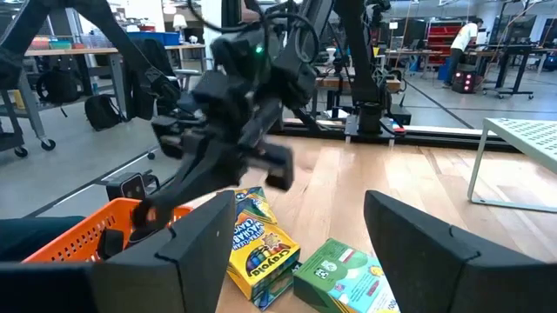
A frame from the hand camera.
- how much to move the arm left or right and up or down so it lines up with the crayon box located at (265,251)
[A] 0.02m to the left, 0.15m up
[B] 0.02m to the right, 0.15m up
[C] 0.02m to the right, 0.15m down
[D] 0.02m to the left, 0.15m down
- [D] 0.02m to the left, 0.15m down
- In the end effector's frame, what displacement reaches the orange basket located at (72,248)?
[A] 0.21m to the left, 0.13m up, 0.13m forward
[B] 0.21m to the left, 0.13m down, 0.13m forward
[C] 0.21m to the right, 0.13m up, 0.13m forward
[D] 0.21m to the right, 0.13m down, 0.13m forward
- [B] 0.21m to the left, 0.13m down, 0.13m forward
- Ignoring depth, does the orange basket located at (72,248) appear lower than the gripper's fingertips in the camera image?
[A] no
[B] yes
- [B] yes
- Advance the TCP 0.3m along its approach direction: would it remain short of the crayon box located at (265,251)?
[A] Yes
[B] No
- [B] No
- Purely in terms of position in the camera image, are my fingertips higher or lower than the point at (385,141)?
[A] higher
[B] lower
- [B] lower
